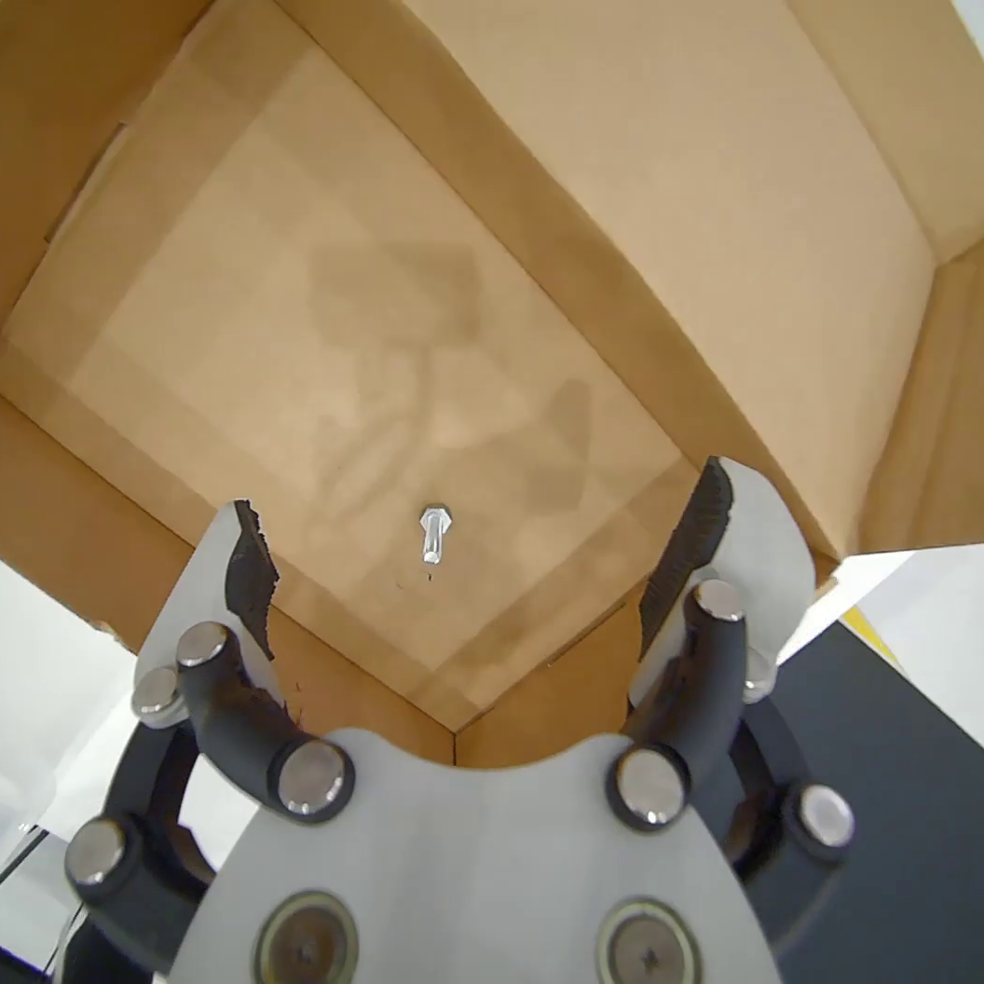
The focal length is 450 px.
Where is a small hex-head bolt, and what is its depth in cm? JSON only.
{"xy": [433, 535], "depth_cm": 21.4}
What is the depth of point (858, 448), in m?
0.17
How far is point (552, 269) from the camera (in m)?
0.17
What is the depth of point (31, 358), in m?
0.19
